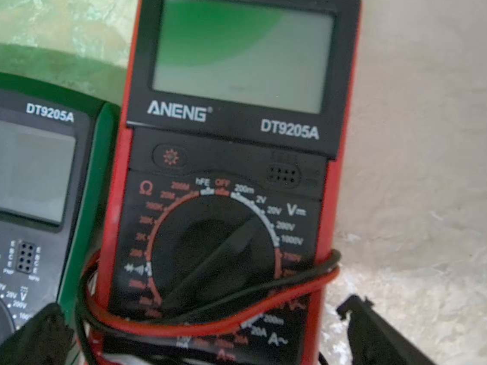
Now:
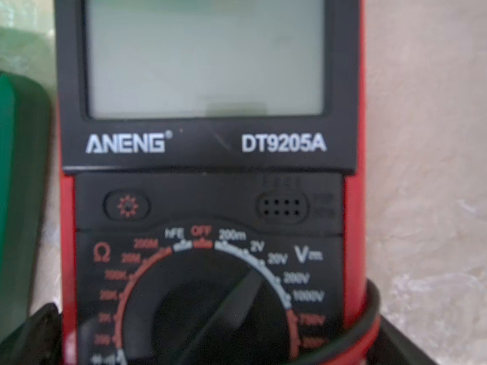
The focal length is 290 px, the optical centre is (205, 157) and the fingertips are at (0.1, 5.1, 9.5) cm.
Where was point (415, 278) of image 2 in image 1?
[395, 271]
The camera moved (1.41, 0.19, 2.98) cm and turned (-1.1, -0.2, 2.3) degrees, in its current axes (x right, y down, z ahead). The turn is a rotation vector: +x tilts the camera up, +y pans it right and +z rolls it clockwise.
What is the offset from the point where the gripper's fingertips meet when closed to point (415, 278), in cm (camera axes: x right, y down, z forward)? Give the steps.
Same point in image 1: (395, 271)
Lens distortion: small, but non-square pixels can throw off triangulation
Depth by eye ≈ 10.6 cm
Right of the camera ≈ 7.7 cm
Down from the camera ≈ 4.1 cm
From the fingertips = (right, down, depth) - fingertips = (7.7, 4.1, 10.6) - (0.1, 5.1, 9.5) = (7.6, -1.0, 1.1) cm
Would closing now pinch that exact spot? no
